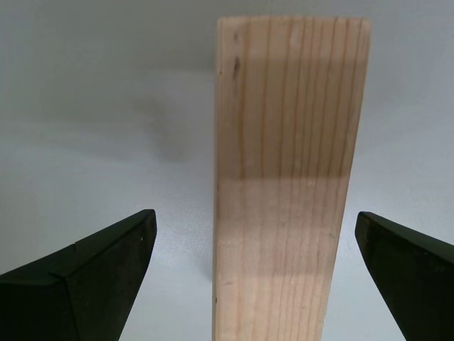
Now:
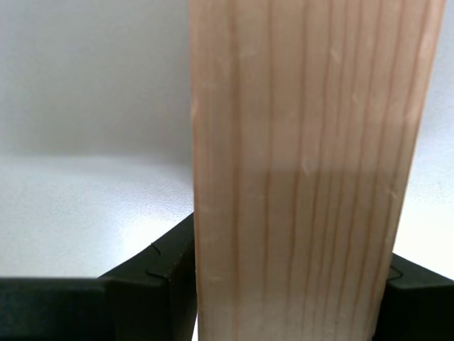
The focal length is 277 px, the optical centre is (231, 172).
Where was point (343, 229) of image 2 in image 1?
moved
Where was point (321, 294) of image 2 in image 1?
moved
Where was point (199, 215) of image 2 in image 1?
moved
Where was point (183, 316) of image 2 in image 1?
on the gripper
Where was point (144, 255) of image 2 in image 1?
on the gripper
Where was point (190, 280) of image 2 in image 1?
on the gripper
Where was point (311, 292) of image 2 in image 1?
moved
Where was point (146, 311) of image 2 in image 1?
on the gripper
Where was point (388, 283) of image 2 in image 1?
on the gripper
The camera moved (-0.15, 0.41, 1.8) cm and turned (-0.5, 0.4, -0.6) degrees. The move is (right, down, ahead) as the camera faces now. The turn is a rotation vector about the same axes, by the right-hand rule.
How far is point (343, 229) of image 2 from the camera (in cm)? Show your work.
Match in image 1: it moved, so can't triangulate
Estimated depth ≈ 5.7 cm
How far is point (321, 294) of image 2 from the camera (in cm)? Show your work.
Match in image 1: it moved, so can't triangulate
Estimated depth ≈ 6.0 cm
